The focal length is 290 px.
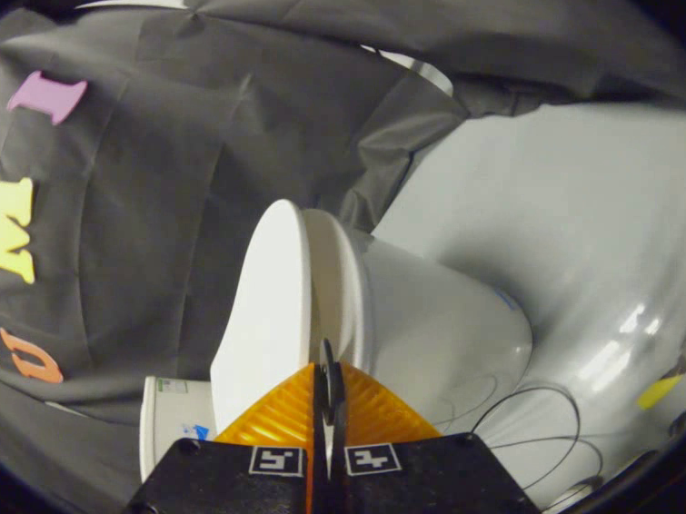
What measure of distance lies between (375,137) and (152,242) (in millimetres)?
789

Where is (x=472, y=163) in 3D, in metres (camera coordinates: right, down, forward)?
(0.317, -0.259, 0.630)

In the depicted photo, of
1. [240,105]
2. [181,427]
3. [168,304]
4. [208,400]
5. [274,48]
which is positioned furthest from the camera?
[168,304]

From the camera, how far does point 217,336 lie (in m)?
1.022

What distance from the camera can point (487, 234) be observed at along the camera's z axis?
1.778 feet

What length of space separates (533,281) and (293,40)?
840mm

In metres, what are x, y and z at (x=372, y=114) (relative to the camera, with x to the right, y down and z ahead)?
(0.091, -0.483, 0.773)

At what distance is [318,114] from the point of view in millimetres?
780

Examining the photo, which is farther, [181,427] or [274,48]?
[274,48]

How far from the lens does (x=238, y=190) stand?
2.811 ft

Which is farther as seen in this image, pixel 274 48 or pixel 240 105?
pixel 240 105

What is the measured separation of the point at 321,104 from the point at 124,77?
0.628 metres

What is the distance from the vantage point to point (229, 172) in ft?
2.685

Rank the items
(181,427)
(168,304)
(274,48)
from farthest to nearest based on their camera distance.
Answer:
(168,304) > (274,48) > (181,427)

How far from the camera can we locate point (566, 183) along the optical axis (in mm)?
382

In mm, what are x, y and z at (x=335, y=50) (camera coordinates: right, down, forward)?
(-10, -626, 585)

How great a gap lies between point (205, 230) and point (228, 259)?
0.140m

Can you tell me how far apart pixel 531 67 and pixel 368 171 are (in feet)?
2.187

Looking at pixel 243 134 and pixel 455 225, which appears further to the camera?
pixel 243 134

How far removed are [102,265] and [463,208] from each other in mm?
1072

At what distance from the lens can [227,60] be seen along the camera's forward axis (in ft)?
1.912

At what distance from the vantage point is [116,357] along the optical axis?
823 millimetres

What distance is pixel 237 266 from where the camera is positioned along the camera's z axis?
957mm
